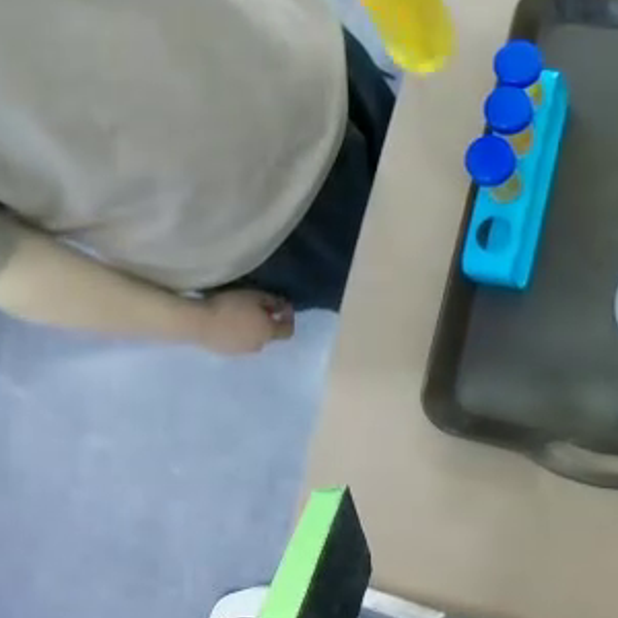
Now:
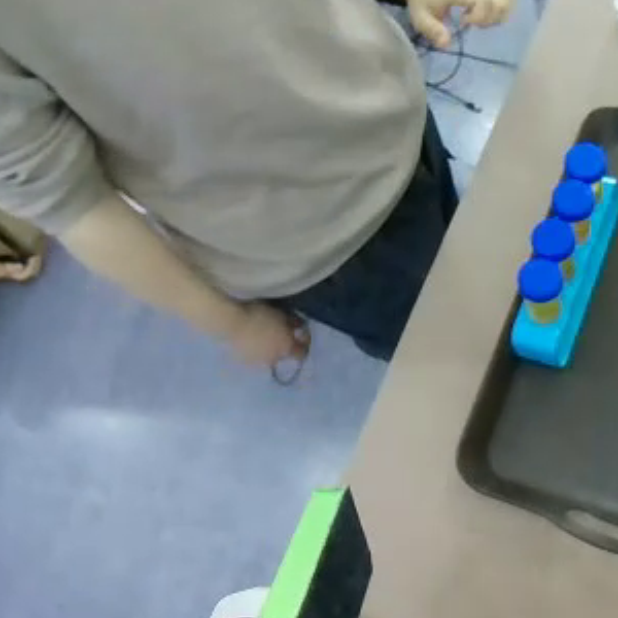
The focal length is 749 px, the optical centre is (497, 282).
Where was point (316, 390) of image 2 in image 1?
hidden
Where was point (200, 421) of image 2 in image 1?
[189, 347]
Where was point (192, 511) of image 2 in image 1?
[196, 440]
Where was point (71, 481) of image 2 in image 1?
[74, 430]
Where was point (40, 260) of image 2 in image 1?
hidden
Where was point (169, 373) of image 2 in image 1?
hidden
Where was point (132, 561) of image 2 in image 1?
[147, 500]
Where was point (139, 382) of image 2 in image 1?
hidden
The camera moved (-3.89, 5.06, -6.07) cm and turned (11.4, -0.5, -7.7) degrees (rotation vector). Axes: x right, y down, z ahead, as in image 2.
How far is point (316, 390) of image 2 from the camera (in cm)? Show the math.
In image 1: hidden, so can't triangulate
Estimated depth ≈ 169.7 cm
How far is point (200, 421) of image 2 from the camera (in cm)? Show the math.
In image 1: (189, 347)
Lens distortion: too large to triangulate
Estimated depth ≈ 170.4 cm
